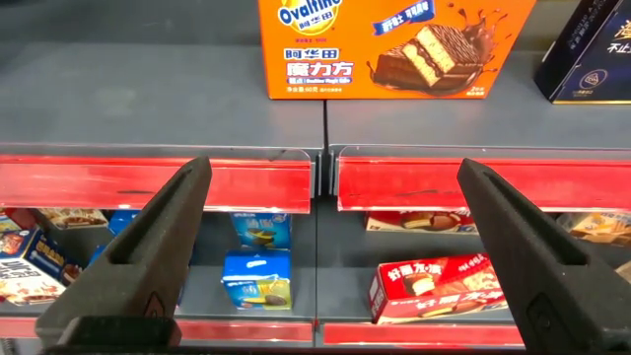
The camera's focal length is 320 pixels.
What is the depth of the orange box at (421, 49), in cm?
23.3
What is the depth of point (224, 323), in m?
0.54
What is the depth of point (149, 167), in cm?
22.9
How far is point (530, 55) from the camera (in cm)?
31.1
